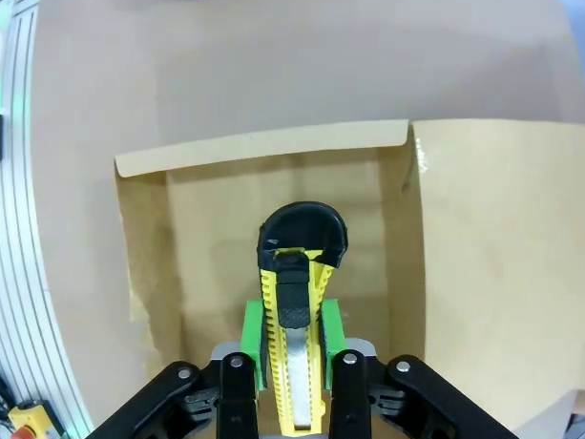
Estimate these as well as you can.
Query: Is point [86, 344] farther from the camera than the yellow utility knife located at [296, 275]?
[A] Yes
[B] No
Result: [A] Yes
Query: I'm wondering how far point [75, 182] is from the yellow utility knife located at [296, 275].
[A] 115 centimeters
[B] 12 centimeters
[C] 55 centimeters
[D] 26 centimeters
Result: [D] 26 centimeters
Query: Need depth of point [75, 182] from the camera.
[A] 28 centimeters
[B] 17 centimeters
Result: [A] 28 centimeters
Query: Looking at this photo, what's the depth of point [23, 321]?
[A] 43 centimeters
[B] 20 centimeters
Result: [A] 43 centimeters
